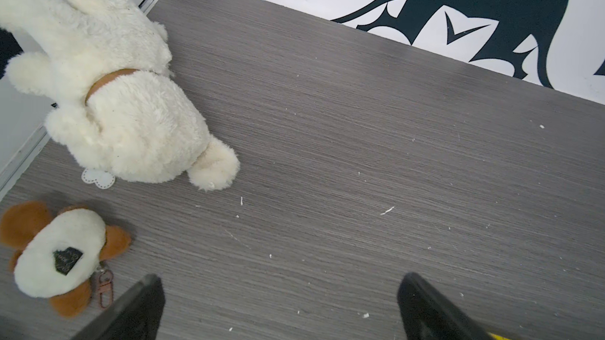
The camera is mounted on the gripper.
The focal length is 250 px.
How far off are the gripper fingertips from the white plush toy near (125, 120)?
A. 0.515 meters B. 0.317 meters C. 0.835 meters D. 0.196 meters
D.
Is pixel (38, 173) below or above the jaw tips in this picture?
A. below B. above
B.
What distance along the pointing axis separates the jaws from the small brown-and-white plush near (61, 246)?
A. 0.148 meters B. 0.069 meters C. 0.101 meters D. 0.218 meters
C.
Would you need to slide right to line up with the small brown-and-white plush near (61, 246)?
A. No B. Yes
A.
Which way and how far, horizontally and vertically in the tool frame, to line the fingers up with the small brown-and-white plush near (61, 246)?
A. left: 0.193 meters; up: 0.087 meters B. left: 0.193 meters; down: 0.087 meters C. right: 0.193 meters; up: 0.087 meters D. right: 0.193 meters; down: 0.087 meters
B.
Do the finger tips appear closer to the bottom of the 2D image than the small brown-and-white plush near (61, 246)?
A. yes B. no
A.
